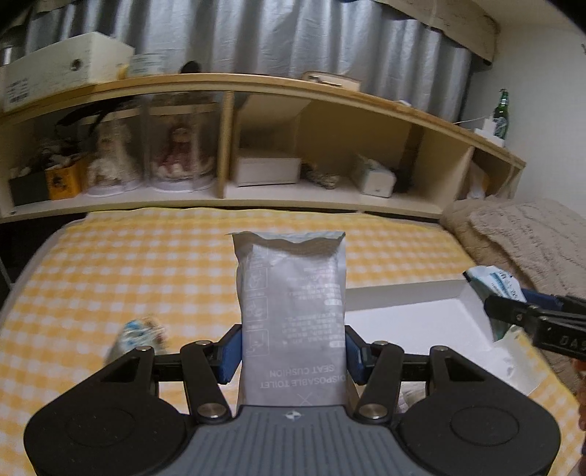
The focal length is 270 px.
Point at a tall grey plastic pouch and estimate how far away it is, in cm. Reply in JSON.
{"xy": [291, 315], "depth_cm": 12.3}
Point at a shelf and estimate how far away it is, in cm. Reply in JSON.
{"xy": [256, 84], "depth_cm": 46.3}
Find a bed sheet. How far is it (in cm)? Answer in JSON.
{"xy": [146, 264], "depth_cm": 42.8}
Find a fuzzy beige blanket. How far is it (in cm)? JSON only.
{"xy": [520, 234], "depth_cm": 49.8}
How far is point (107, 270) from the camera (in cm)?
39.4
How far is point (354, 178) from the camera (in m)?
0.829
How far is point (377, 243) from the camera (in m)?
0.608
